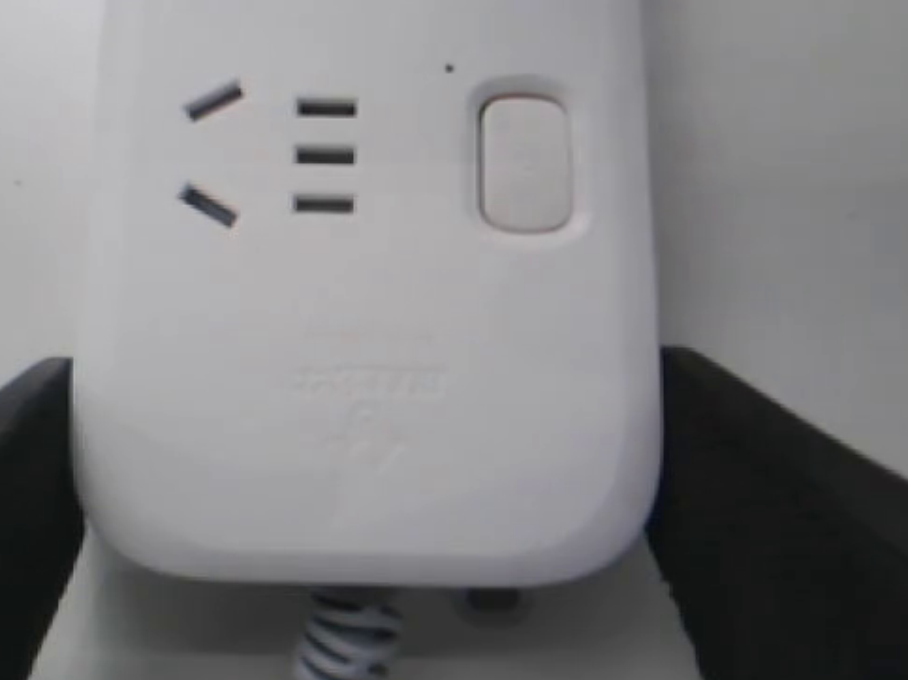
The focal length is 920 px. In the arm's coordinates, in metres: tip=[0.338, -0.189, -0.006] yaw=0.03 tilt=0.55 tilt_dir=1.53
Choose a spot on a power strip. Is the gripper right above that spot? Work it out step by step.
Power strip: pixel (360, 273)
Where the gripper would land: (368, 458)
Offset right in the image ≈ -0.002 m
Offset up in the image ≈ 0.021 m
Image right, in the arm's axes = (cos(yaw), sin(yaw)) = (cos(0.03), sin(0.03)) = (1.000, 0.030)
Image up, in the arm's axes = (-sin(yaw), cos(yaw)) = (-0.030, 1.000)
Move = offset right · image right + offset up · image up = -0.002 · (1.000, 0.030) + 0.021 · (-0.030, 1.000) = (-0.003, 0.021) m
New position = tip + move = (0.338, -0.189) + (-0.003, 0.021) = (0.335, -0.168) m
Distance to move = √((-0.003)² + 0.021²) = 0.021 m
Lined up (within 0.02 m)? 0.021 ≥ 0.02, so no
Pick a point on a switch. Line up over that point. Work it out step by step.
Switch: pixel (525, 162)
Where the gripper would land: (368, 458)
Offset right in the image ≈ 0.018 m
Offset up in the image ≈ 0.035 m
Image right, in the arm's axes = (cos(yaw), sin(yaw)) = (cos(0.03), sin(0.03)) = (1.000, 0.030)
Image up, in the arm's axes = (-sin(yaw), cos(yaw)) = (-0.030, 1.000)
Move = offset right · image right + offset up · image up = 0.018 · (1.000, 0.030) + 0.035 · (-0.030, 1.000) = (0.017, 0.036) m
New position = tip + move = (0.338, -0.189) + (0.017, 0.036) = (0.355, -0.153) m
Distance to move = √(0.017² + 0.036²) = 0.040 m
Lined up before the move (within 0.02 m)? 0.040 ≥ 0.02, so no
